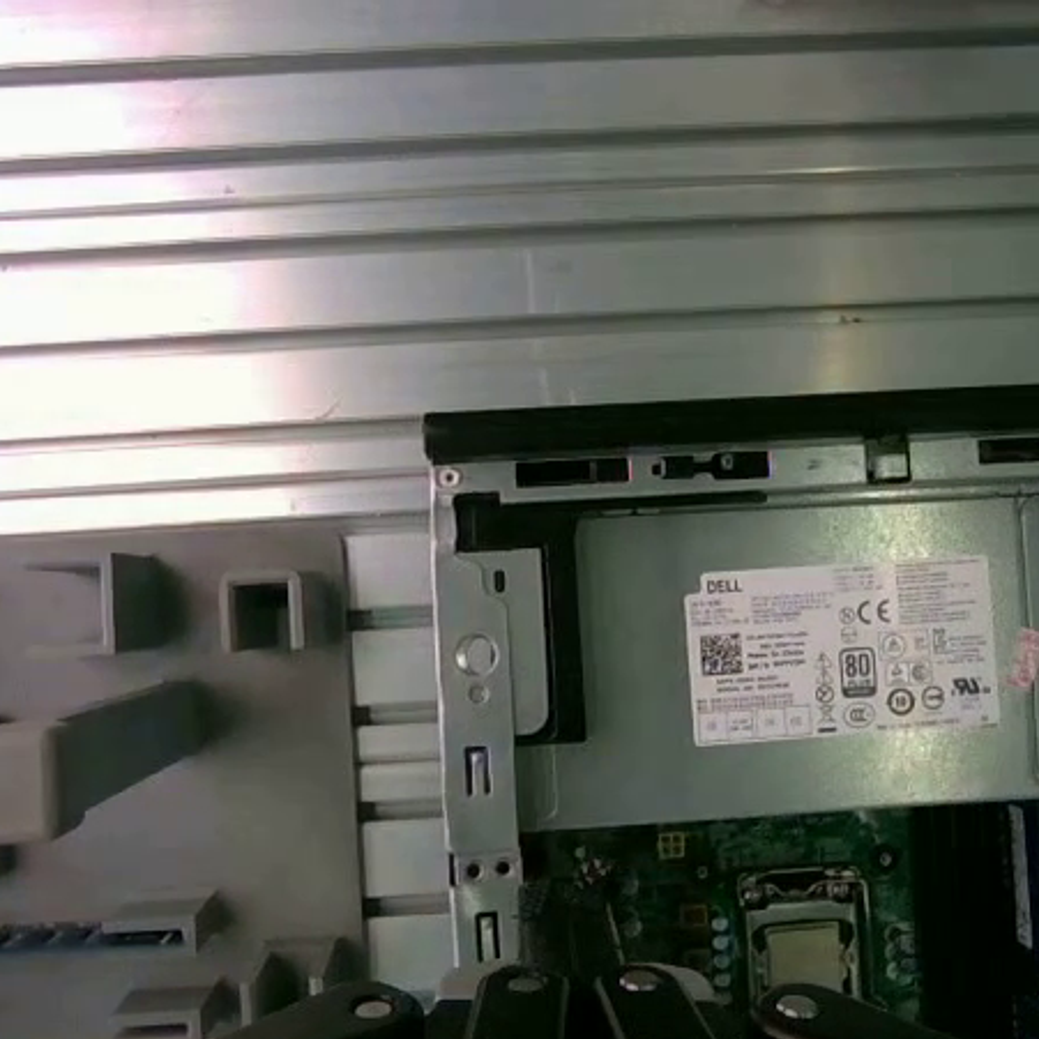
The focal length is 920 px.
estimated 3D distance, the power supply at (809, 669) to the grey moulded plastic holder tray at (74, 763):
19.6 cm
depth to the power supply at (809, 669):
22.5 cm
the power supply at (809, 669) real width:
11.0 cm
camera-to-grey moulded plastic holder tray at (74, 763) distance:
24.8 cm
